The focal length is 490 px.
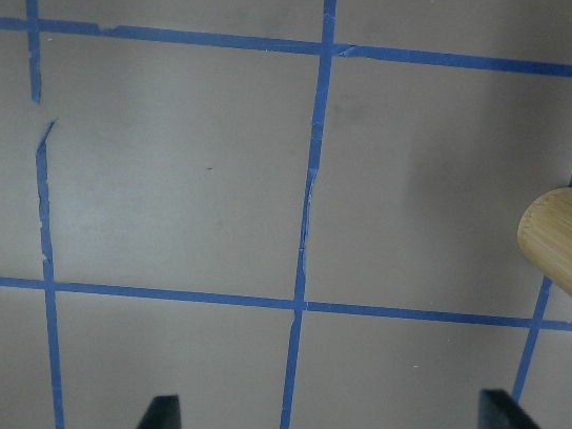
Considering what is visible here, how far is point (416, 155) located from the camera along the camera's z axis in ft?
1.437

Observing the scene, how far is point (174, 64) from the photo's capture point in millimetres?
420

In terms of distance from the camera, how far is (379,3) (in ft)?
1.321

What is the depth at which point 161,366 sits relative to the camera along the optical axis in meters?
0.510

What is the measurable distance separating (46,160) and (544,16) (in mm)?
447

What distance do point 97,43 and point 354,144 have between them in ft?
0.774

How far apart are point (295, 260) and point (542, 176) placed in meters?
0.238

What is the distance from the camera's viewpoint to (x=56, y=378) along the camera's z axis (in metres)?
0.516

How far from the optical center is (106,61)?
42.0cm

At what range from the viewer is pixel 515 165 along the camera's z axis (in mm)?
440

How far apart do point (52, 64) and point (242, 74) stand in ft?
0.535

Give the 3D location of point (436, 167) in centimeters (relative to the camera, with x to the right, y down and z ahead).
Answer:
(13.6, -4.2, 44.1)

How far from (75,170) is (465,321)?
40.3 centimetres

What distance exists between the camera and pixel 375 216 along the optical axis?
0.456 meters

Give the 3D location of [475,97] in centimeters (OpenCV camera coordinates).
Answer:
(16.4, -10.1, 42.3)

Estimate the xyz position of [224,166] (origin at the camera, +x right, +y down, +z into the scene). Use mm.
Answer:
(-56, -43, 445)

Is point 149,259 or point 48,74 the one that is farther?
point 149,259

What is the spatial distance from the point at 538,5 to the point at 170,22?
0.303 metres

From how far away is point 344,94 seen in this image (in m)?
0.424

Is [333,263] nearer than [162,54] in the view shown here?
No
